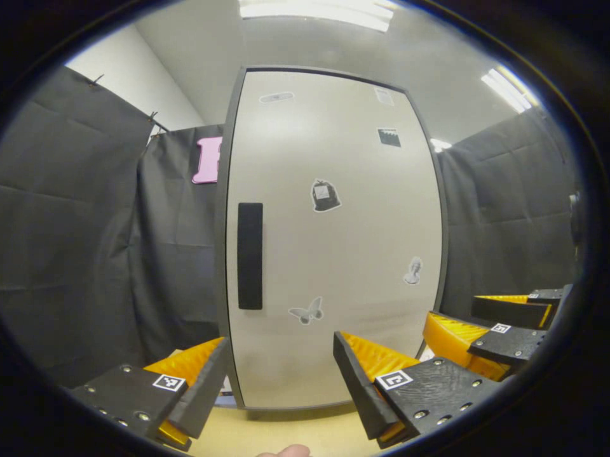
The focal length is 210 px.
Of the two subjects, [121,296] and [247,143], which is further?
[121,296]

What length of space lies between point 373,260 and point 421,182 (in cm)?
19.1

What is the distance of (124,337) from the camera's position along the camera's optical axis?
0.612 meters

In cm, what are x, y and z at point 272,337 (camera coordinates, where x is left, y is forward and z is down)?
(4.6, 27.9, 19.9)

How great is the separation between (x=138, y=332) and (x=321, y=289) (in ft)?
3.957

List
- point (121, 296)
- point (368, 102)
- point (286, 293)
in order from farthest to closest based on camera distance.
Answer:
point (121, 296) > point (368, 102) > point (286, 293)

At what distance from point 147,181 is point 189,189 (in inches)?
12.46

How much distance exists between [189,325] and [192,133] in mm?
1461

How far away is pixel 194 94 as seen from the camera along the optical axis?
6.952 feet

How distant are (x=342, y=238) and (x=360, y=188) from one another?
9.5 centimetres

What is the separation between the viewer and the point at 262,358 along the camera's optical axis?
0.274m

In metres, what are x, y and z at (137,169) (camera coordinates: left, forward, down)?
(1.102, 0.965, -0.470)

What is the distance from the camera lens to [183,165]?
3.572ft

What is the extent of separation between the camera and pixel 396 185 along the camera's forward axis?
320 millimetres

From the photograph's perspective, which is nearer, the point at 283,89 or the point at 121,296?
the point at 283,89

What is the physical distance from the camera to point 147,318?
2.661 ft

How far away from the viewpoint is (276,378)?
0.275m

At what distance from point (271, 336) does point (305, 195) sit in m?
0.257

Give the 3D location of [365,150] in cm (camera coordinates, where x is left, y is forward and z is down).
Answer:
(-10.7, 31.7, -15.0)

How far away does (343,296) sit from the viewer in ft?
0.978

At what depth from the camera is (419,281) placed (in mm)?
322

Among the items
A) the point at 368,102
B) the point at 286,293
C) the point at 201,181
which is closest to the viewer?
the point at 286,293

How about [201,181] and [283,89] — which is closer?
[283,89]
